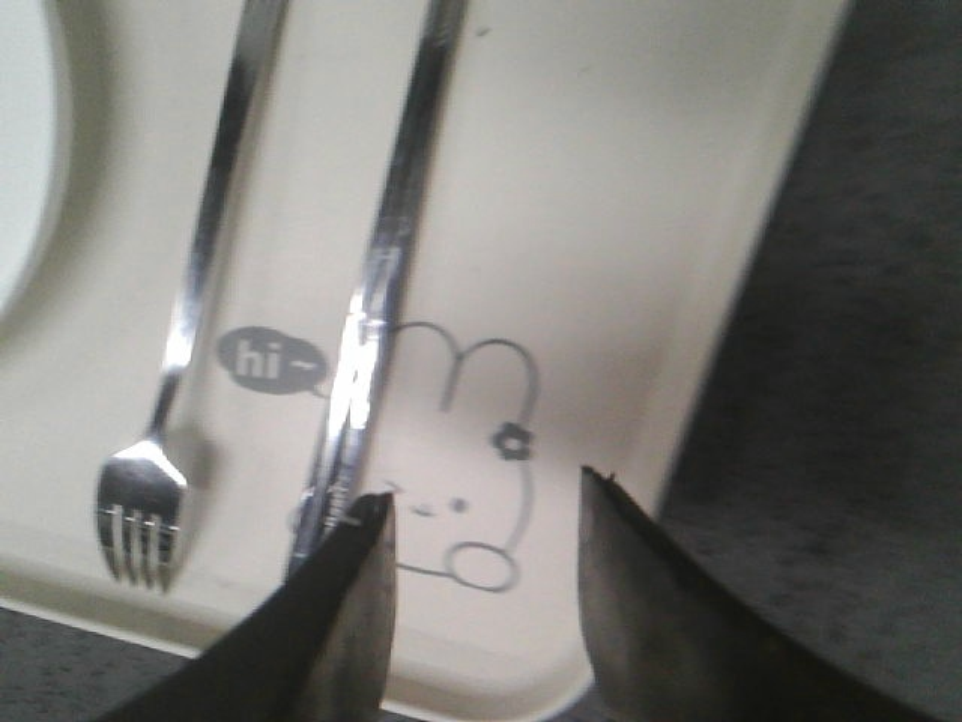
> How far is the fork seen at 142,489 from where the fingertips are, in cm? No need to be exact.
13 cm.
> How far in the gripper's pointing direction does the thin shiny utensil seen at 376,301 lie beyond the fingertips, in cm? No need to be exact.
Around 10 cm to go.
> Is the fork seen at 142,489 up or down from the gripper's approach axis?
In the end effector's frame, pointing straight at the fork seen at 142,489 requires the gripper to move down.
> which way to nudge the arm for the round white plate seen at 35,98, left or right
It's left for the round white plate seen at 35,98.
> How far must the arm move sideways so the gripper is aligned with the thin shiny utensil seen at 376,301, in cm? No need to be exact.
Roughly 3 cm to the left.
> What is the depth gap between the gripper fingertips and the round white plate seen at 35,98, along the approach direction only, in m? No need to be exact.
Still 0.10 m.
